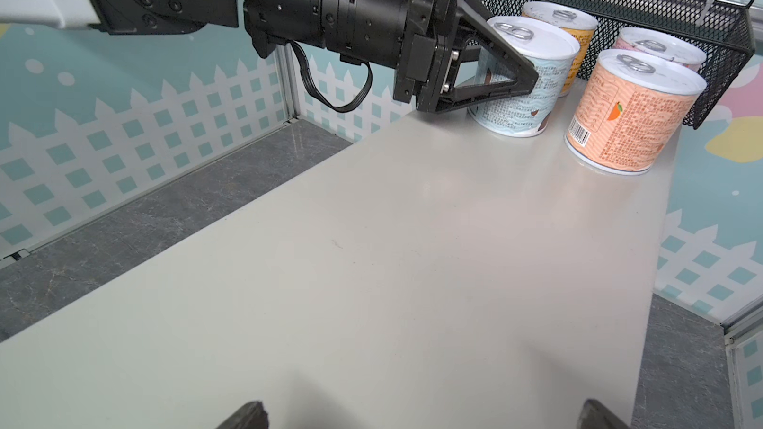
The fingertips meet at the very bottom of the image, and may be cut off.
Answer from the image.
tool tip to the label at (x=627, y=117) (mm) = 241
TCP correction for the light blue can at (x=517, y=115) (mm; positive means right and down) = [82, -56]
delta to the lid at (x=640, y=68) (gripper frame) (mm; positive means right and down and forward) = [169, -89, 208]
